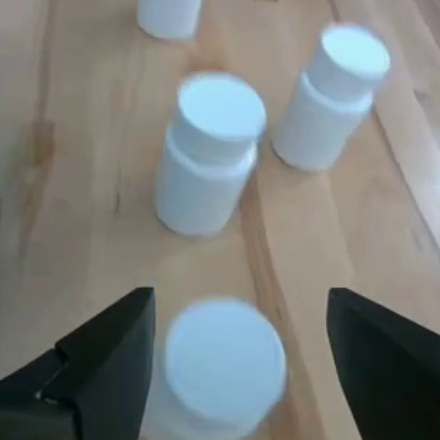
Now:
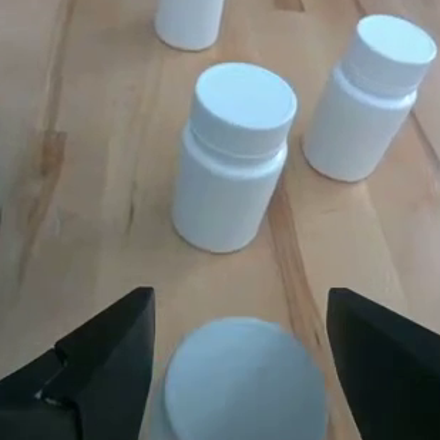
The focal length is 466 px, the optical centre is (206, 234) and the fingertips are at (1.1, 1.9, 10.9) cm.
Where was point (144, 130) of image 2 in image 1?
[128, 119]
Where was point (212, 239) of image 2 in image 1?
[191, 228]
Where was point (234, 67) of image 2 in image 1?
[212, 82]
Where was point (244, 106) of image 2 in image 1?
[220, 116]
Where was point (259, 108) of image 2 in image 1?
[233, 119]
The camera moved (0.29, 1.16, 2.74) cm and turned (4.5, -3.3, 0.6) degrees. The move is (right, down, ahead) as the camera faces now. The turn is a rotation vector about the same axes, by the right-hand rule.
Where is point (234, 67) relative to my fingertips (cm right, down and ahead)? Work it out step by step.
Same point in image 1: (212, 82)
Lens distortion: small
Without the rotation = (212, 82) rotated by (-4.5, 3.3, -0.6) degrees = (237, 121)
Shift in y = 121 - 67 = 54 px
Pixels from centre = 121 - 234 = -113 px
Depth = (focal length · move down - pixels from centre · move ahead) / shift = (466 · 1.16 - (-113) · 2.74) / 54 = (540.56 - (-309.62)) / 54 = 850.18 / 54 = 15.7 cm
Right of the camera = (x - centre x) · depth / focal length = (234 - 206) · 15.7 / 466 = 0.9 cm
Down from the camera = (y - centre y) · depth / focal length = (67 - 234) · 15.7 / 466 = -5.6 cm
Offset = (right, down, depth) - fingertips = (0.9, -5.6, 15.7) - (1.1, 1.9, 10.9) = (-0.2, -7.5, 4.8) cm
Between the fingers? no
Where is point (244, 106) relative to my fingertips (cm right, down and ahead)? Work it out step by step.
Same point in image 1: (220, 116)
Lens distortion: small
Without the rotation = (220, 116) rotated by (-4.5, 3.3, -0.6) degrees = (245, 154)
Shift in y = 154 - 106 = 48 px
Pixels from centre = 154 - 234 = -80 px
Depth = (focal length · move down - pixels from centre · move ahead) / shift = (466 · 1.16 - (-80) · 2.74) / 48 = (540.56 - (-219.2)) / 48 = 759.76 / 48 = 15.8 cm
Right of the camera = (x - centre x) · depth / focal length = (244 - 206) · 15.8 / 466 = 1.3 cm
Down from the camera = (y - centre y) · depth / focal length = (106 - 234) · 15.8 / 466 = -4.3 cm
Offset = (right, down, depth) - fingertips = (1.3, -4.3, 15.8) - (1.1, 1.9, 10.9) = (0.2, -6.2, 4.9) cm
Between the fingers? no
